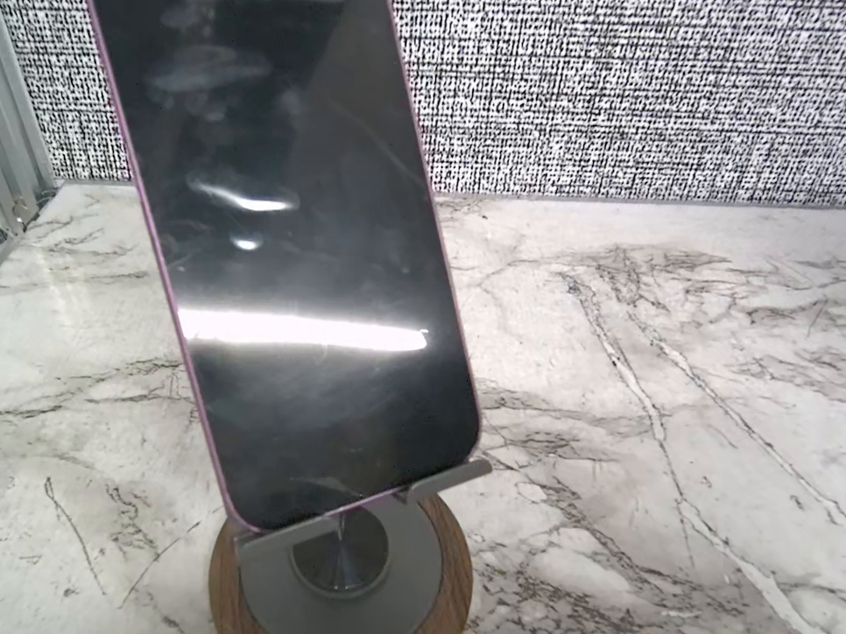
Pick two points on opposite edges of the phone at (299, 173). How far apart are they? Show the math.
Actual span ≈ 7.0 cm
Opposite edges: (146, 211), (420, 144)
Span in pixels = √((420 - 146)² + (211 - 144)²) = 282 px
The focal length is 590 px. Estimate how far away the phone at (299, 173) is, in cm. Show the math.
Distance = focal length × actual span / span in pixels = 590 × 7.0 / 282 = 14.6 cm
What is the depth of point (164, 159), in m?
0.14
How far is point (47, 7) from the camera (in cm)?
39.0
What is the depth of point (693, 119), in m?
0.41
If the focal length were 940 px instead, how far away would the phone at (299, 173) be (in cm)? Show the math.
Distance = focal length × actual span / span in pixels = 940 × 7.0 / 282 = 23.3 cm
